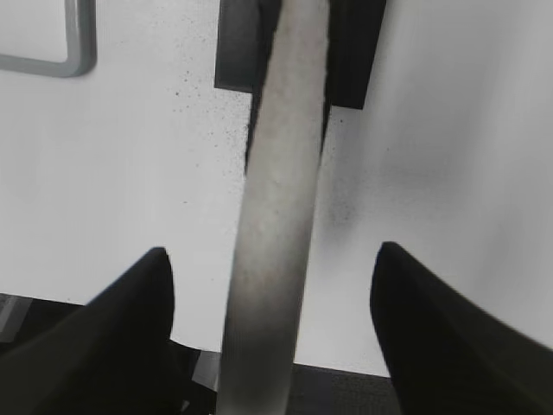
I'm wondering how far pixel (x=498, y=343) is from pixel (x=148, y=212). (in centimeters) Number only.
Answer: 21.5
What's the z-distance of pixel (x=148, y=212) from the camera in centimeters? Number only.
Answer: 25.3
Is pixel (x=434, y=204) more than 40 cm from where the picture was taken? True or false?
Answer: false
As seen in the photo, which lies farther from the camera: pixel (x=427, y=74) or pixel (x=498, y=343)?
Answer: pixel (x=427, y=74)
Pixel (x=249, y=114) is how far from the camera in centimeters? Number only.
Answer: 22.6
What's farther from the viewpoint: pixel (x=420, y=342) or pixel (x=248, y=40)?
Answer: pixel (x=248, y=40)
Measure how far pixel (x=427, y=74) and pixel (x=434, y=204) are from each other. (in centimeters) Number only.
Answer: 7.3
